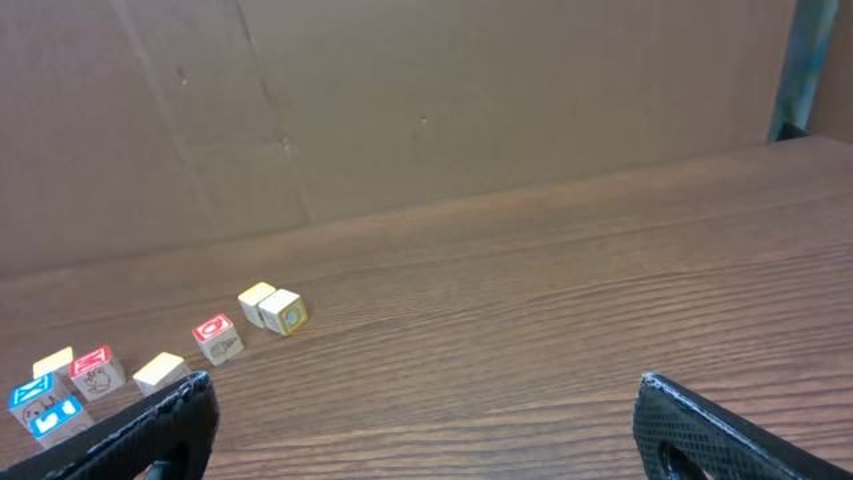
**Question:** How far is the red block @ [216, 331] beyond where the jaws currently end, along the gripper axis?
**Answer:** around 247 millimetres

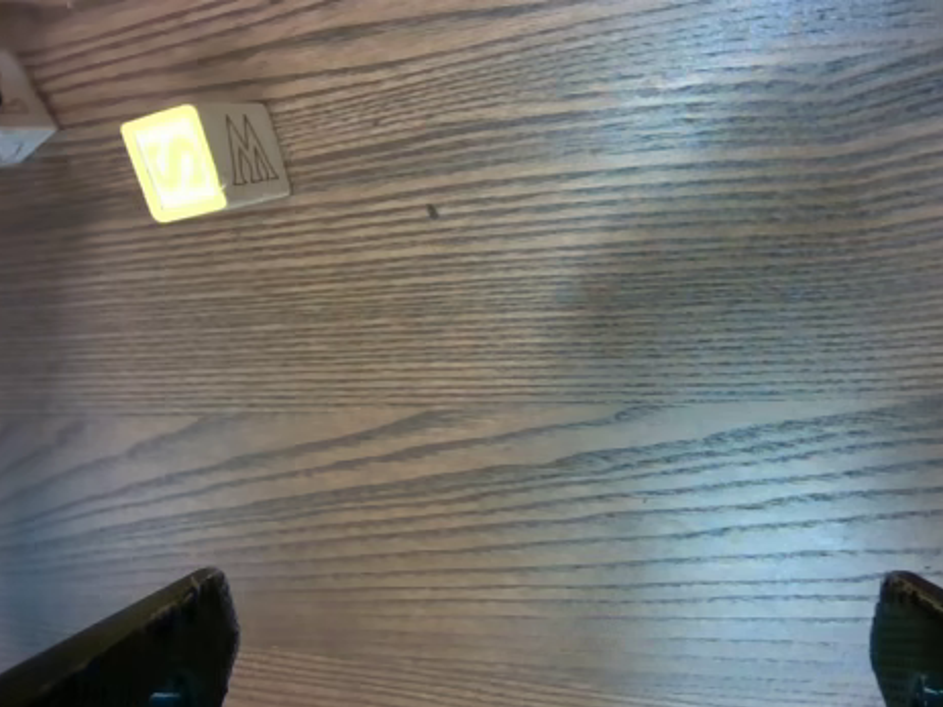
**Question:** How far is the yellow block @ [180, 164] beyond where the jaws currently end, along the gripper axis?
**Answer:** around 126 millimetres

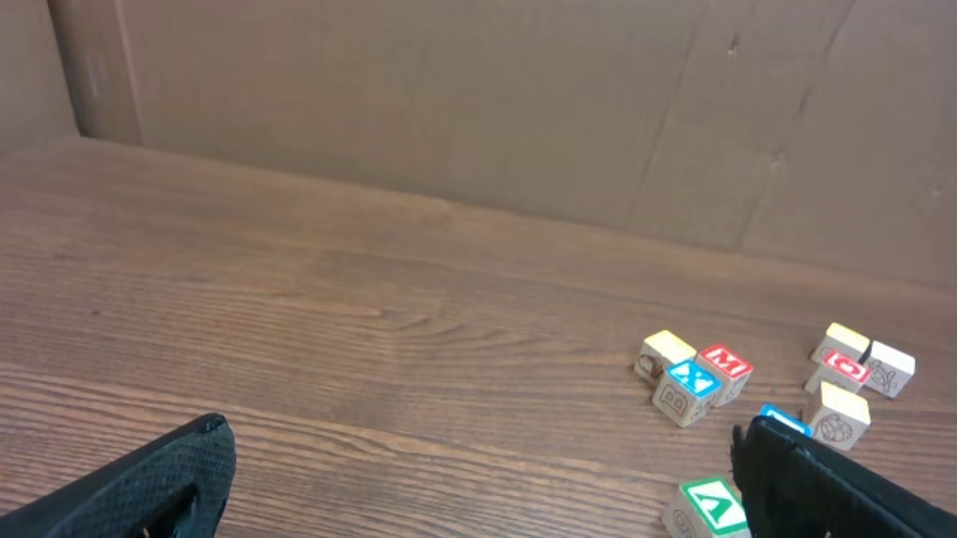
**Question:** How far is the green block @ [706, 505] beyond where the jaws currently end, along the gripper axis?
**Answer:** around 100 millimetres

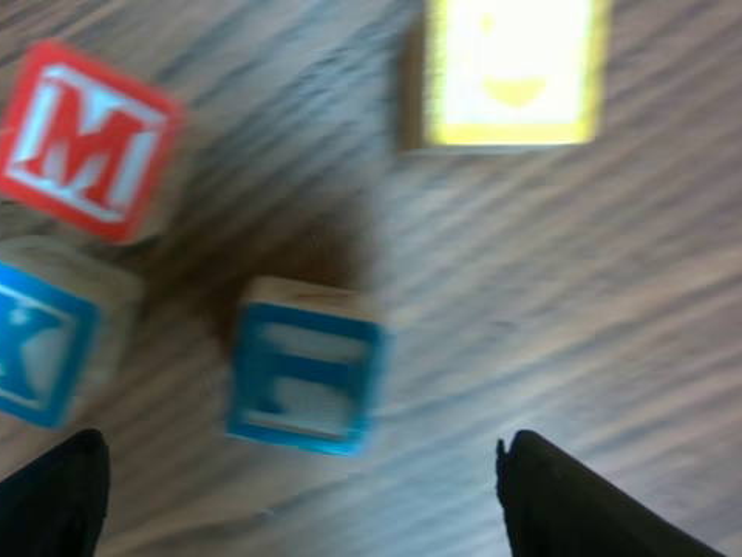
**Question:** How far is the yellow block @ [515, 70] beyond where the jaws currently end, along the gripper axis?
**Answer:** around 32 millimetres

